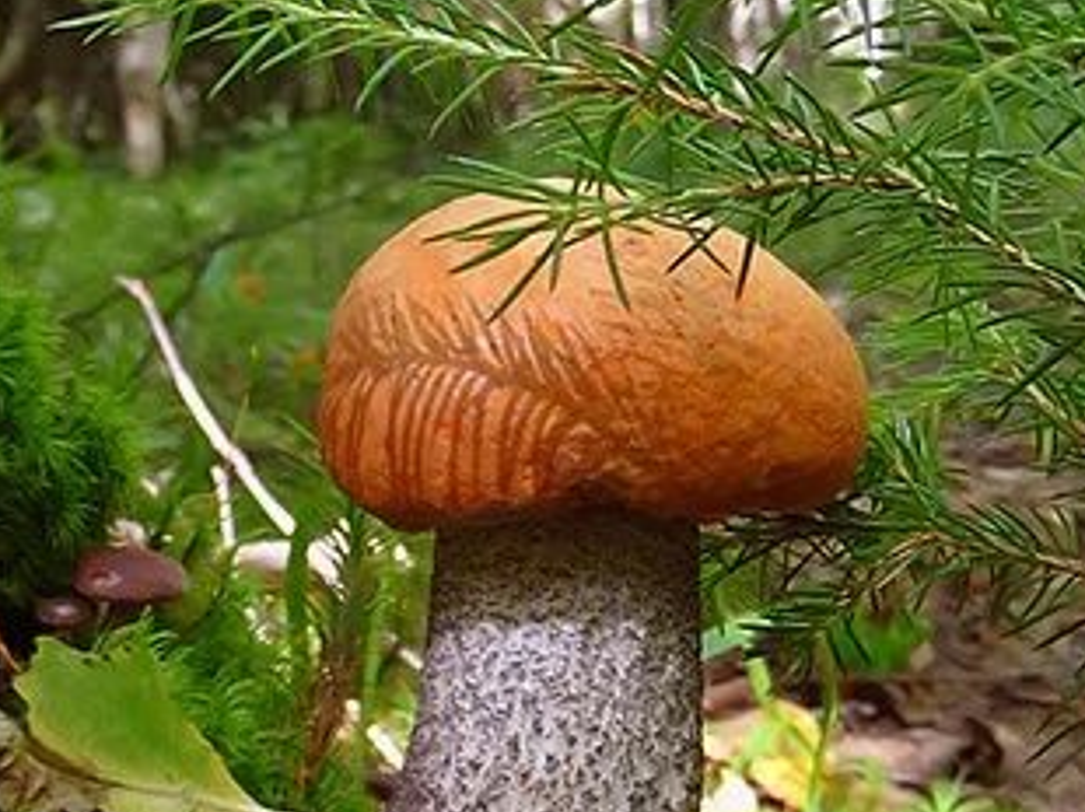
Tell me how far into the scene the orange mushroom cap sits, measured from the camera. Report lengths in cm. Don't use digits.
thirty-seven centimetres
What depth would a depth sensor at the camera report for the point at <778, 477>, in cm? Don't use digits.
thirty-eight centimetres
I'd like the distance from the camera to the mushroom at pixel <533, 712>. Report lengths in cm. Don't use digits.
forty-one centimetres
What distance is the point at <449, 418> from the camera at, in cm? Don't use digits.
thirty-eight centimetres
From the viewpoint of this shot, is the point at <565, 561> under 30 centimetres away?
nope
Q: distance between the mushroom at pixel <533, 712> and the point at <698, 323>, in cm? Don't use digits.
seven centimetres
